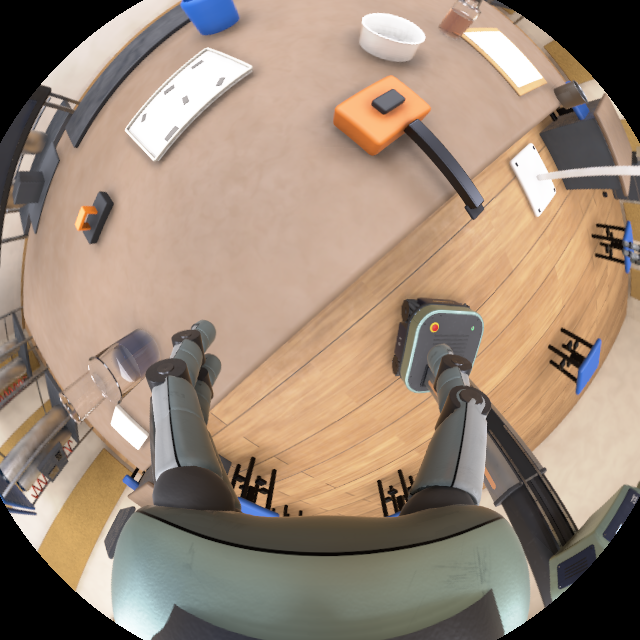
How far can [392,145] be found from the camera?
235 millimetres

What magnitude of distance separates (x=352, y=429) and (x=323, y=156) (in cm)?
158.6

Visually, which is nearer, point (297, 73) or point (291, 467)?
point (297, 73)

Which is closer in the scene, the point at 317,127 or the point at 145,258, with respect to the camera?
the point at 317,127

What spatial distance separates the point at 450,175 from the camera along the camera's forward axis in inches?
8.01

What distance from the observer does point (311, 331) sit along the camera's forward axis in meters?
1.185

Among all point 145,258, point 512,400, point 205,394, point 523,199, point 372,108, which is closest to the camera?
point 205,394

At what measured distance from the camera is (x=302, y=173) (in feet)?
0.833

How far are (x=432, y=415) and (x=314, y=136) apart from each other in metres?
1.766

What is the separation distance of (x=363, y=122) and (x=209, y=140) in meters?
0.228

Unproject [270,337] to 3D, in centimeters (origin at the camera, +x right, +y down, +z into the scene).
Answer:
(-7.7, 2.7, 33.5)

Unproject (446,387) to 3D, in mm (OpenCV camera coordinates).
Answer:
(58, 31, 86)

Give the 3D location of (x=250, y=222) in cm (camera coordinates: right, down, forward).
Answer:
(-9.7, -13.6, 27.7)

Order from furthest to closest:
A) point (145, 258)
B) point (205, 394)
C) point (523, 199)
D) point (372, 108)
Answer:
point (523, 199) → point (145, 258) → point (372, 108) → point (205, 394)

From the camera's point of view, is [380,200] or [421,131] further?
[380,200]

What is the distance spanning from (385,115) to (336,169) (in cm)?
10.4

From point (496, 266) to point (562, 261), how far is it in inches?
37.12

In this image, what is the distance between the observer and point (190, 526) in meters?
0.019

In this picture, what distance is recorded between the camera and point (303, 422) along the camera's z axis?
4.650 ft

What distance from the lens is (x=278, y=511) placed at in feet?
6.692

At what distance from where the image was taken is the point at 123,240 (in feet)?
0.898

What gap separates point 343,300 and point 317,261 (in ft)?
2.758

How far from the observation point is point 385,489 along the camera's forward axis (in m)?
1.811
